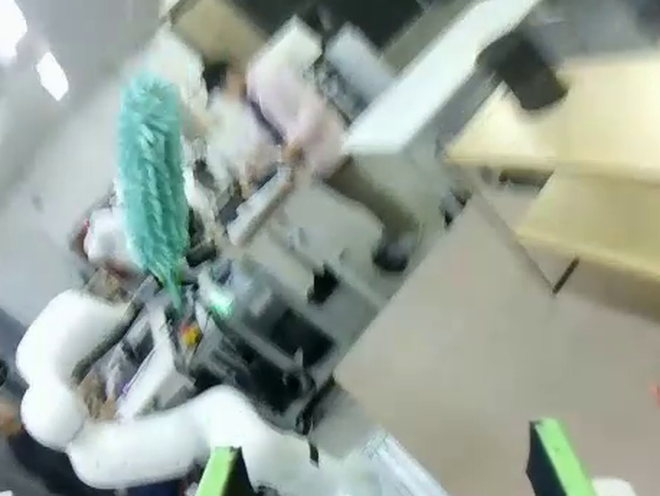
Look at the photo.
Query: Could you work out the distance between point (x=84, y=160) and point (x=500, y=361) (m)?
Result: Around 5.47 meters.
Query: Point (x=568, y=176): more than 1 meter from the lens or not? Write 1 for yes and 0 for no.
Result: 0
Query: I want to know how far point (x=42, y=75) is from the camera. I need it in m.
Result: Around 3.36 meters.
